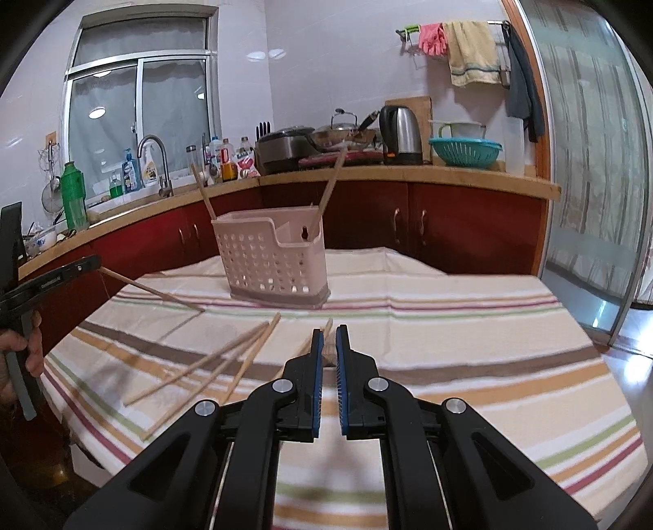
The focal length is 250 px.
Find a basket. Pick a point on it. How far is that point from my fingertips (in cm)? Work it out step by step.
Where the fingertips would meet: pixel (329, 344), depth ≈ 12.9 cm
Basket: pixel (273, 267), depth ≈ 37.3 cm
Ahead = object depth - fingertip depth = 37.3 - 12.9 = 24.4 cm
Right of the fingertips ≈ -8.4 cm
Down from the fingertips ≈ -4.8 cm
Total distance = sqrt(ahead^2 + right^2 + down^2) = sqrt(24.4^2 + (-8.4)^2 + (-4.8)^2) = 26.2 cm
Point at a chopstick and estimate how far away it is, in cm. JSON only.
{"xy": [255, 332], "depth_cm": 34.3}
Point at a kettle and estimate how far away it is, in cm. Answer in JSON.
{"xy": [398, 122], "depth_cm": 71.7}
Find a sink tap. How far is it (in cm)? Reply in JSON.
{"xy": [164, 181], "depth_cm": 110.3}
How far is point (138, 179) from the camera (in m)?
1.065
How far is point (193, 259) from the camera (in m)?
0.918
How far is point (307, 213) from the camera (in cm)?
38.0
